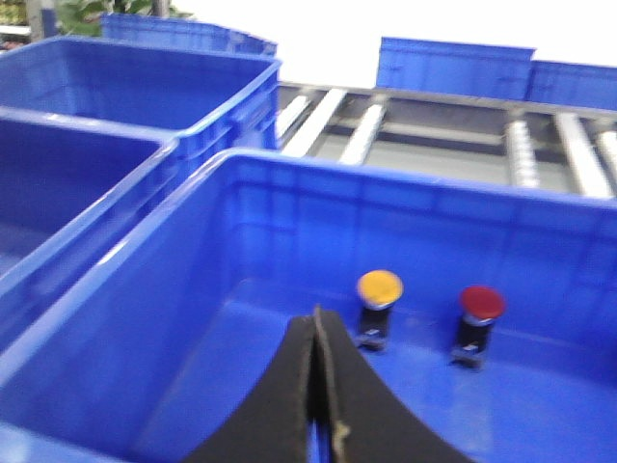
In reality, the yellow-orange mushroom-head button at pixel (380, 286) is 3.9 centimeters wide.
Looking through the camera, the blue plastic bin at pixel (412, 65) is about 121.5 centimeters away.
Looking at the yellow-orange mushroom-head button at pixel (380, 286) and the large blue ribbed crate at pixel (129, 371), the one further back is the yellow-orange mushroom-head button.
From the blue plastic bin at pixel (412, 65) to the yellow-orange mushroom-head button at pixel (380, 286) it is 93.8 centimeters.
